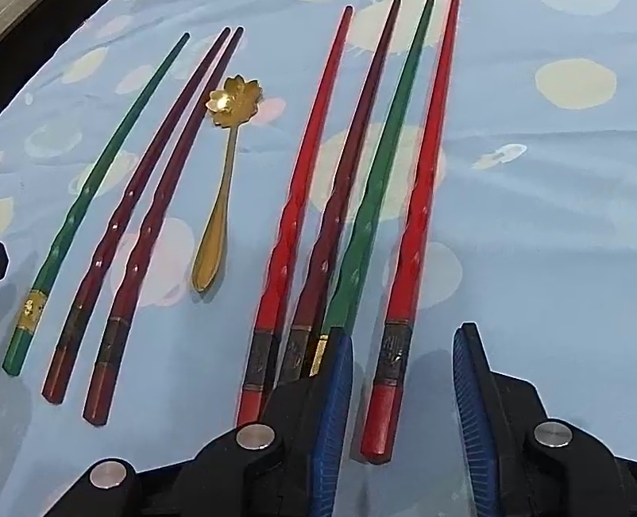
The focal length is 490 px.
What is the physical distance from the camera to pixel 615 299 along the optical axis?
123mm

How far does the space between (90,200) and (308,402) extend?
186 mm

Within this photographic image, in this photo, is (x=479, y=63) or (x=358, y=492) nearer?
(x=358, y=492)

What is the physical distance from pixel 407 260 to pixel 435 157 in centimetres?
4.6

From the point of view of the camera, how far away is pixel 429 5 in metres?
0.237

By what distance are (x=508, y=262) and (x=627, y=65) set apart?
0.117 metres

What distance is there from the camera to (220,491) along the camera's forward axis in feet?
0.228

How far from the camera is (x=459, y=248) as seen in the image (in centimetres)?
15.0

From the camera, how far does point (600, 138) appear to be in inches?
6.11

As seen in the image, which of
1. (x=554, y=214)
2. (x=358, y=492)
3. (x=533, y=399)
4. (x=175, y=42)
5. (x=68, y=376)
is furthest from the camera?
(x=175, y=42)

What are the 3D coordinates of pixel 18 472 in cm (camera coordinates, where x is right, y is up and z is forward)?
(-12.1, -8.4, 15.4)

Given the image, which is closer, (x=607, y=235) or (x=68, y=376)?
(x=607, y=235)

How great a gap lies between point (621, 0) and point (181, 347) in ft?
0.871

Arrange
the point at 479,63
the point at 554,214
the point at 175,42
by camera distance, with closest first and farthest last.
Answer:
the point at 554,214, the point at 479,63, the point at 175,42

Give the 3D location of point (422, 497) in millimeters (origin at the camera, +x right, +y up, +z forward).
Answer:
(24, -61, 113)

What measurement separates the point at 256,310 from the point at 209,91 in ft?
0.464

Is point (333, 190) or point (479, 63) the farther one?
point (479, 63)

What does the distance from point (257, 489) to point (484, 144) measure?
0.475 feet

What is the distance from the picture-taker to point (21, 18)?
0.397 meters

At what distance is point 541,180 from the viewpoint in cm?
15.4

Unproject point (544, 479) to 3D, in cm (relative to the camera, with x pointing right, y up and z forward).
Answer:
(3.5, -3.7, 6.8)

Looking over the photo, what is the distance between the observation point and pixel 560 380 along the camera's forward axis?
11.7 centimetres

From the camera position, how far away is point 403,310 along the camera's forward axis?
143 mm
